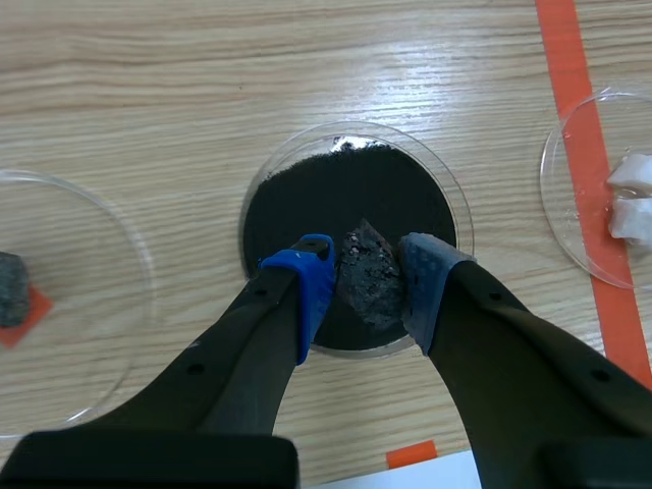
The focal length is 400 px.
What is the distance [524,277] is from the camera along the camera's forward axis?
175 mm

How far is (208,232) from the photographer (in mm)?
157

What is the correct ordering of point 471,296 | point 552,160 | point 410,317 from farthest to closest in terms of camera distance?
1. point 552,160
2. point 410,317
3. point 471,296

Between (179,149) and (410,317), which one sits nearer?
(410,317)

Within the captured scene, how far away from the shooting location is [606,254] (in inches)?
7.15

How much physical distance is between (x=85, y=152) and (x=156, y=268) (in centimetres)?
5.3

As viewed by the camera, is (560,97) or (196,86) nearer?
(196,86)

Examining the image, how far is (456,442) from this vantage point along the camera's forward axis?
16.2 cm

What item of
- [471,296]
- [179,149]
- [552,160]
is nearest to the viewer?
[471,296]

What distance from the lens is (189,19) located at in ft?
0.546

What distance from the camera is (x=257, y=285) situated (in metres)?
0.106

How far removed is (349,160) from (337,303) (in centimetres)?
6.0

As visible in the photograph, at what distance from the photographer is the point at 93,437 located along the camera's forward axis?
51 millimetres

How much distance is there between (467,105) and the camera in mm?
181

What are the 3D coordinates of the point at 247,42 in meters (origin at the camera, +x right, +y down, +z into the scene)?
(-0.035, -0.089, 0.169)

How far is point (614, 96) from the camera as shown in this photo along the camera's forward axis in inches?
7.61

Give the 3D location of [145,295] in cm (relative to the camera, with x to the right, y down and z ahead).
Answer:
(-7.0, 1.7, 15.1)

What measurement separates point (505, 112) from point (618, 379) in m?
0.145

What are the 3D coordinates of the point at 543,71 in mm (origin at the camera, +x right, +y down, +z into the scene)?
(102, -86, 189)

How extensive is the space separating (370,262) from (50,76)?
144mm

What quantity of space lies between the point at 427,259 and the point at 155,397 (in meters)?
0.084

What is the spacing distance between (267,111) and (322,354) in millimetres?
102

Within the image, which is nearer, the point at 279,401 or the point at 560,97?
the point at 279,401
